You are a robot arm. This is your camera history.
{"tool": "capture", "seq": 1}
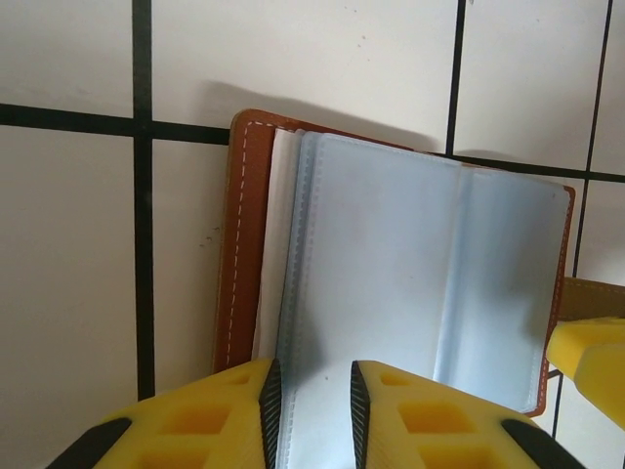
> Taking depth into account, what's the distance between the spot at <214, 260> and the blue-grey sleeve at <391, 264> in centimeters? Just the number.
4.8
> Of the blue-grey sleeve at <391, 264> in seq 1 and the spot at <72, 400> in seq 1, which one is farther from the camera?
blue-grey sleeve at <391, 264> in seq 1
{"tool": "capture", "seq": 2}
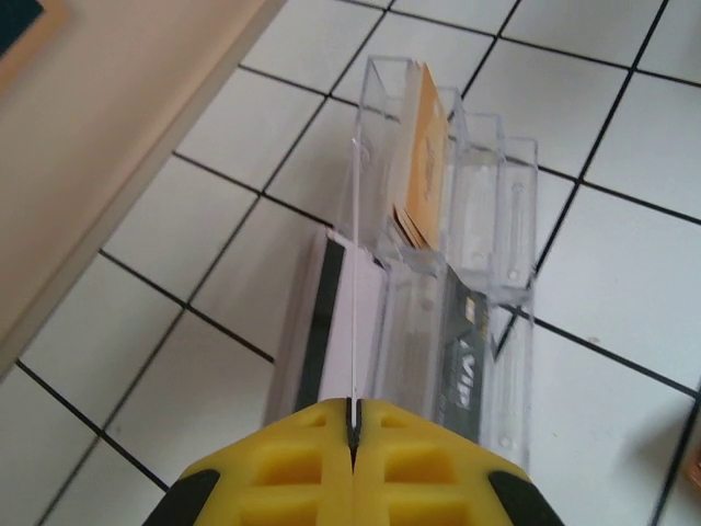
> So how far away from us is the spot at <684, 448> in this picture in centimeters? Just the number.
22.1
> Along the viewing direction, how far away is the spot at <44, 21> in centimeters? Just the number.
28.2
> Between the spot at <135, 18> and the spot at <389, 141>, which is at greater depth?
spot at <135, 18>
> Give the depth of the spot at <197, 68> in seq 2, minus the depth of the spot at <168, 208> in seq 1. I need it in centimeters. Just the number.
29.8
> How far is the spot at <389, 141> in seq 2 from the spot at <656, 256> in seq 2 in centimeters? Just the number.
17.5
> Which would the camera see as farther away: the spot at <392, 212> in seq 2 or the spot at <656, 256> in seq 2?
spot at <656, 256> in seq 2
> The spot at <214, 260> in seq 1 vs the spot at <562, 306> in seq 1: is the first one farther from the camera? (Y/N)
N
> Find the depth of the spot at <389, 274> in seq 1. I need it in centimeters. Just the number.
10.7
